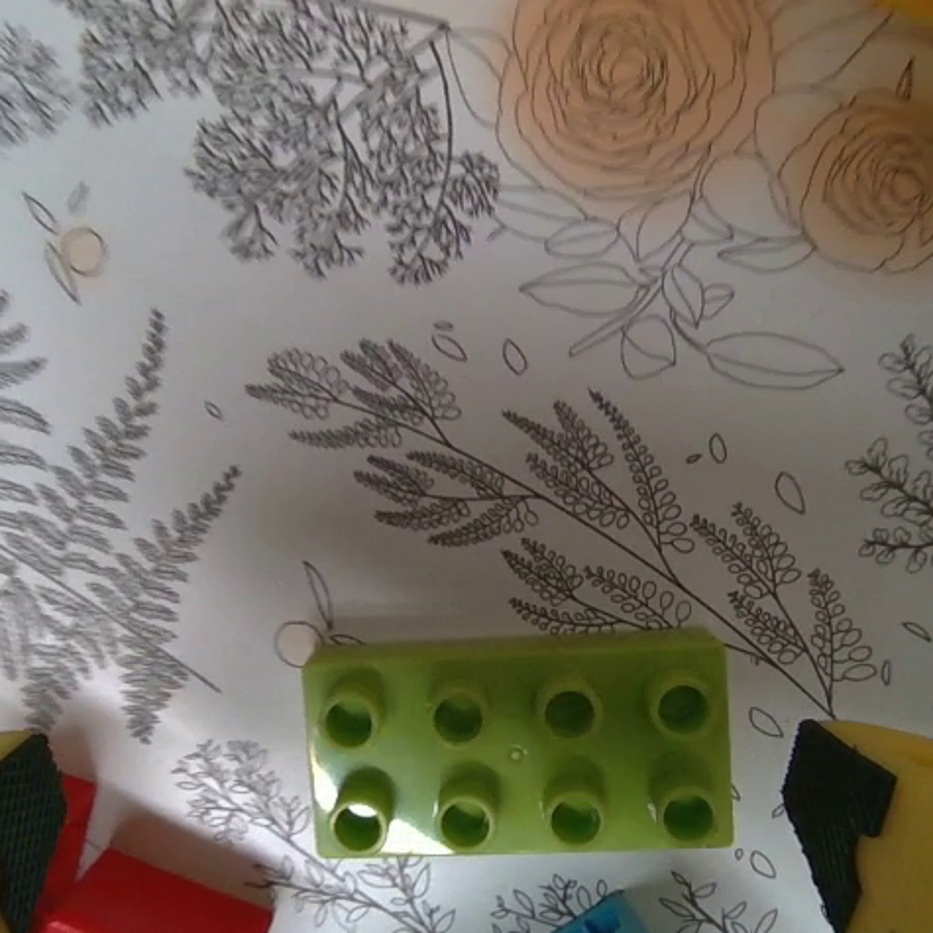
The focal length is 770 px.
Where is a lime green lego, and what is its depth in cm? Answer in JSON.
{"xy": [586, 741], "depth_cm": 11.2}
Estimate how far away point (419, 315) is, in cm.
12.1
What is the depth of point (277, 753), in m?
0.128
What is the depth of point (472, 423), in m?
0.122
